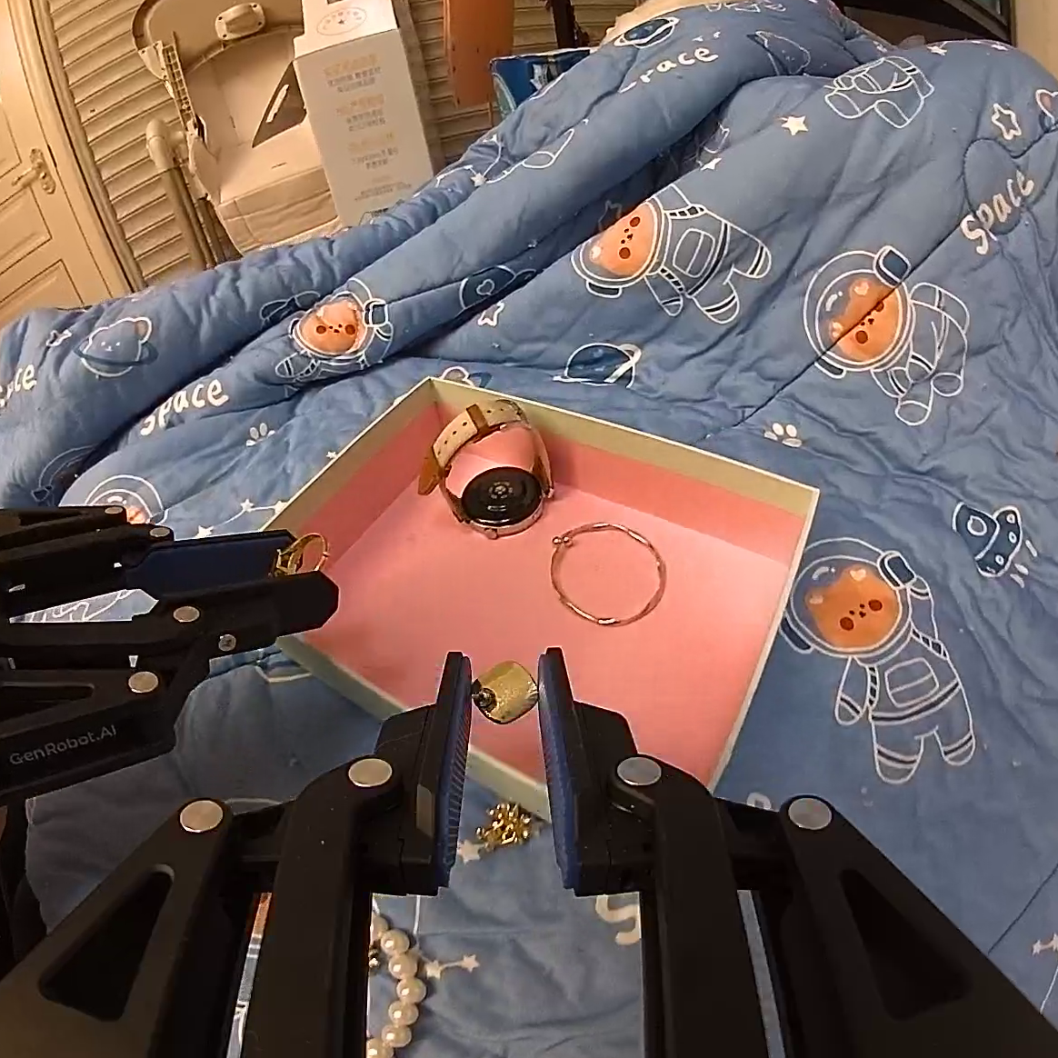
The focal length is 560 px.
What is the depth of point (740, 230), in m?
0.25
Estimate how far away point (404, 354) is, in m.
0.38
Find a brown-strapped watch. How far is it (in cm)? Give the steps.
Pixel: (500, 503)
Edge pixels: (458, 519), (527, 420)
Size in pixels = sqrt((527 - 458)^2 + (519 - 420)^2) = 121 px
True size: about 5.8 cm
Distance from the camera = focal length * true size / size in pixels = 560 * 5.8 / 121 = 26.8 cm
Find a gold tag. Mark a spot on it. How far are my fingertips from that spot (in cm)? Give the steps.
Where the fingertips would meet: at (512, 677), depth: about 12.9 cm
Gold tag: at (505, 691), depth: about 11.9 cm
Forward = object depth - fingertip depth = 11.9 - 12.9 = -1.0 cm
Right of the fingertips: about -0.2 cm
Down from the fingertips: about 0.1 cm
Total distance = sqrt(forward^2 + right^2 + down^2) = sqrt((-1.0)^2 + (-0.2)^2 + 0.1^2) = 1.0 cm
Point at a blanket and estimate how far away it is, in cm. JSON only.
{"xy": [768, 235], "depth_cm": 24.6}
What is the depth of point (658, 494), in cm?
24.9
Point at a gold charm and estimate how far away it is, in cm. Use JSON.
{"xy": [510, 823], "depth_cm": 17.4}
